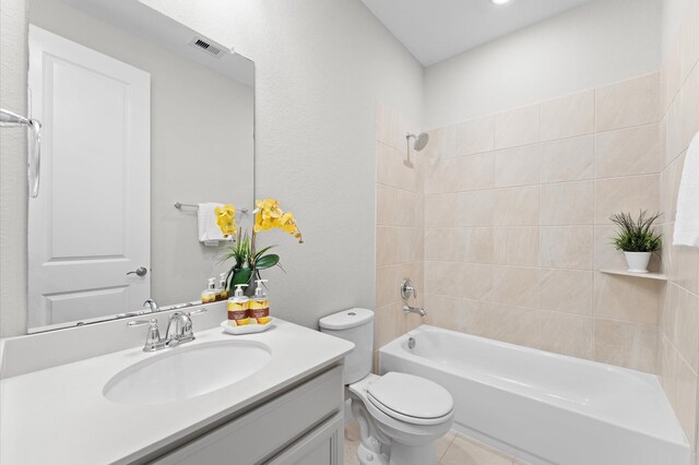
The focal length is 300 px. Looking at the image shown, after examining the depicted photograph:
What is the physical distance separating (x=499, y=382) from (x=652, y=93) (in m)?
1.87

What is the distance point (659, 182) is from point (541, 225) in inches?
23.9

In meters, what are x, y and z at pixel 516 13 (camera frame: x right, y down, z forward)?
(1.11, -1.45, 1.98)

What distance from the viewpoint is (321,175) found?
1.65 m

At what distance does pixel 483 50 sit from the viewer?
2291mm

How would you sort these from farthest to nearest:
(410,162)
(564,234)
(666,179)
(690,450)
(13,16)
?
(410,162)
(564,234)
(666,179)
(690,450)
(13,16)

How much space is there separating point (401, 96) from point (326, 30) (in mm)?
843

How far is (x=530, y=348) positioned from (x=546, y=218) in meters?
0.90

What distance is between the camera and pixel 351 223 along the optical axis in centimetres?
184

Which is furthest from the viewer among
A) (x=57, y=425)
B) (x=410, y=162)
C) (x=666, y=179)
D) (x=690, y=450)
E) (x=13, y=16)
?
(x=410, y=162)

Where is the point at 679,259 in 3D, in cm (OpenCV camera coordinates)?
(143, 12, 129)

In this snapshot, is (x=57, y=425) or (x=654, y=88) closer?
(x=57, y=425)

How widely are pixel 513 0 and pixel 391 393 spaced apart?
2.42m

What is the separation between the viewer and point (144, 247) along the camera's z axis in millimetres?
1015

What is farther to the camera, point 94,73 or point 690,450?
point 690,450

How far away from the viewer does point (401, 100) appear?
232cm

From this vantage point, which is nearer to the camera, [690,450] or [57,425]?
[57,425]

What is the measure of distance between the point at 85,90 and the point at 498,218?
2325 mm

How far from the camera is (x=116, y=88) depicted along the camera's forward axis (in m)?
0.94

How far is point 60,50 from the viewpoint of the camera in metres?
0.85

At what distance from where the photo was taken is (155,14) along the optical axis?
102cm

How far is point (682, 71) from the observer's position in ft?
4.32

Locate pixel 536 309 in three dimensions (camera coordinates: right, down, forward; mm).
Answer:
(1287, 529, 2051)
